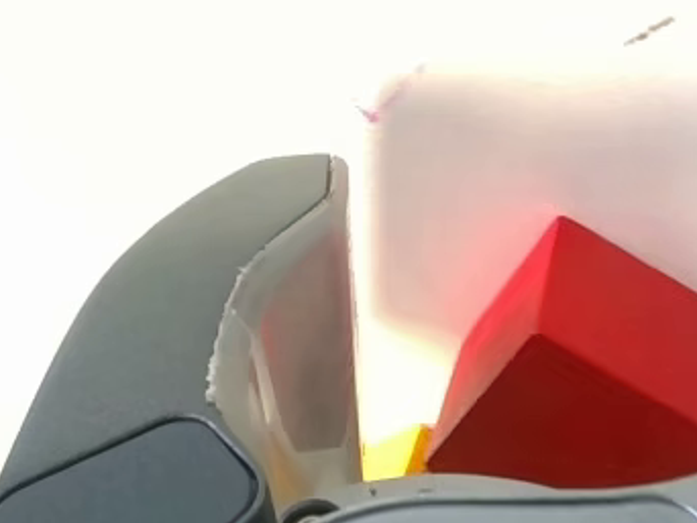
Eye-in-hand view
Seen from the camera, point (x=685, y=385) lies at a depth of 0.126 m.
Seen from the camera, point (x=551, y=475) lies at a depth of 0.131 m.
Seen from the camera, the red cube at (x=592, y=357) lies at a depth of 0.121 m.
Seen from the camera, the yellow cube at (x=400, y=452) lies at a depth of 0.191 m.
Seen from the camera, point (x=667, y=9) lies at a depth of 0.129 m.
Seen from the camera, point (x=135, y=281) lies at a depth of 0.089 m.
